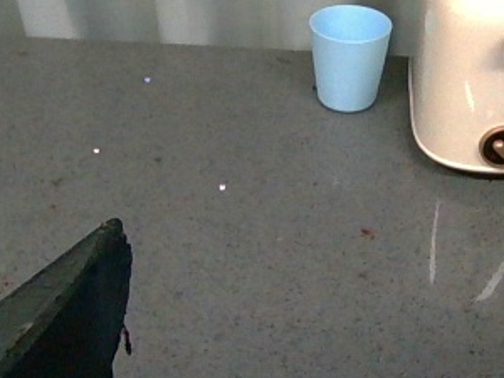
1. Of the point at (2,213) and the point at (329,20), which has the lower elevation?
point at (2,213)
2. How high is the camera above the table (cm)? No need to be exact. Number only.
35
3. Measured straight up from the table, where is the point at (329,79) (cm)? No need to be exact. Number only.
3
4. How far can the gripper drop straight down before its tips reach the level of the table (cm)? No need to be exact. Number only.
28
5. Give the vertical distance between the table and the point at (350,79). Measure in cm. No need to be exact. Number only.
4
